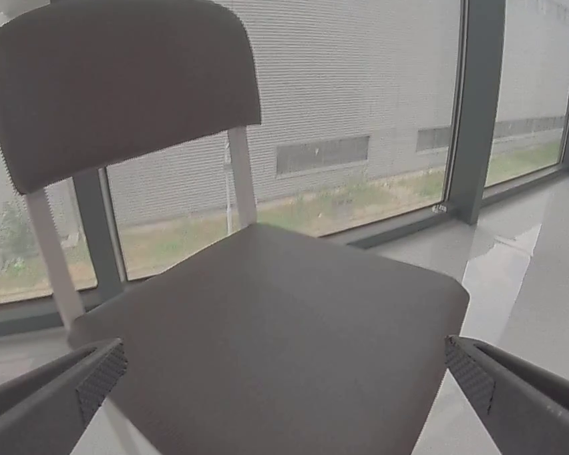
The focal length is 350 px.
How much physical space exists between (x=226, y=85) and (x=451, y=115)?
129.3 cm

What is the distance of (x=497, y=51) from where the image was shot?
1159mm

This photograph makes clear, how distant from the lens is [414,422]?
0.896 feet

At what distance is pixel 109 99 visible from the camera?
337 millimetres

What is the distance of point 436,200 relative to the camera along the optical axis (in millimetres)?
1583

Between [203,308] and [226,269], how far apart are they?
0.085 m

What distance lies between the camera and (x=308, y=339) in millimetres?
352

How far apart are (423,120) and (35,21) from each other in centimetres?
138.5

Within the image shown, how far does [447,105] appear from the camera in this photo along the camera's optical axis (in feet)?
4.515

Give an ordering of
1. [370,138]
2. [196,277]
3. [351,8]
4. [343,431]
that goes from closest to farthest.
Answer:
[343,431]
[196,277]
[351,8]
[370,138]

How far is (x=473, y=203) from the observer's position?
4.807 feet

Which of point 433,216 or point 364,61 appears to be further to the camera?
point 433,216

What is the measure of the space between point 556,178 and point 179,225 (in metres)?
2.527

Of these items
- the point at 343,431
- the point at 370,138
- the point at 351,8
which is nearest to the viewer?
the point at 343,431

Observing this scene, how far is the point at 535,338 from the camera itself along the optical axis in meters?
0.874

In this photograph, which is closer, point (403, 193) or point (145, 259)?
point (145, 259)

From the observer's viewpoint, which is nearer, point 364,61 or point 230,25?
point 230,25

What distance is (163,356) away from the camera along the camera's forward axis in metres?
0.324

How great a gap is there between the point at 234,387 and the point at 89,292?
0.808m

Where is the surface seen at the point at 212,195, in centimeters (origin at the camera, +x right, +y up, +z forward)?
(-22.1, 9.5, 104.4)

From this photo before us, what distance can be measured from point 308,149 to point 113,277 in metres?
0.720

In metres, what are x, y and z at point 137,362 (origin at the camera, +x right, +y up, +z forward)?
(-0.141, -0.135, 0.315)

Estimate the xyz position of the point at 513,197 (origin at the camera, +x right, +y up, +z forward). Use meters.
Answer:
(1.325, 0.137, 1.783)
